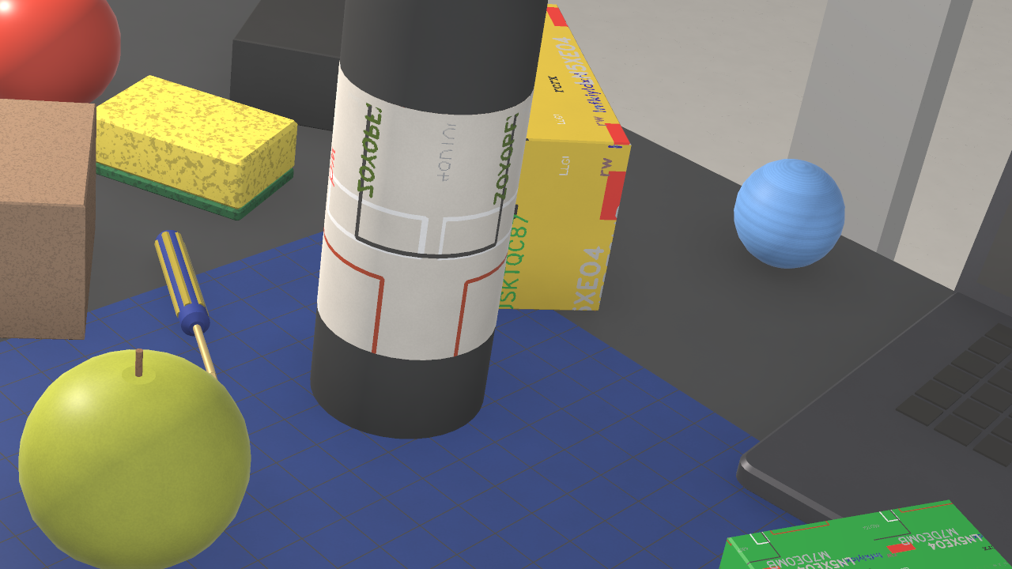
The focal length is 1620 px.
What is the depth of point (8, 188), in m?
0.673
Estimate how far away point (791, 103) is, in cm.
336.8
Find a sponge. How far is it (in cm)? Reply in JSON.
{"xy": [194, 147], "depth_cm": 80.3}
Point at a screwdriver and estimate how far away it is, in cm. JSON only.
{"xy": [184, 290], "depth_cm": 72.4}
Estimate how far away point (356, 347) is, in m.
0.658
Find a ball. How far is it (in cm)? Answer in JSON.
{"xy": [789, 213], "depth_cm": 81.3}
